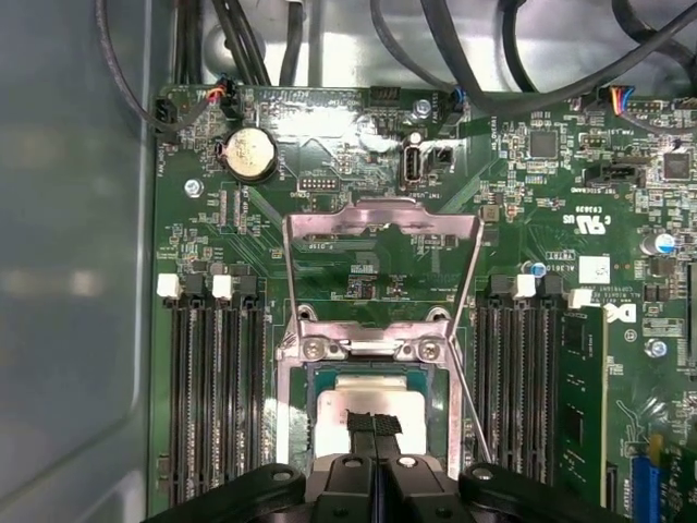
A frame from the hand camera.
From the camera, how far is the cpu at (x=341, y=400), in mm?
Approx. 171mm.

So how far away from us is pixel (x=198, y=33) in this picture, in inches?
Approx. 7.8in.

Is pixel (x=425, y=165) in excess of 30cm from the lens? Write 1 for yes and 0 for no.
0

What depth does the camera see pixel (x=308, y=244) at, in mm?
Approx. 180mm.

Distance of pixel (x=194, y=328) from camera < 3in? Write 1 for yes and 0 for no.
0

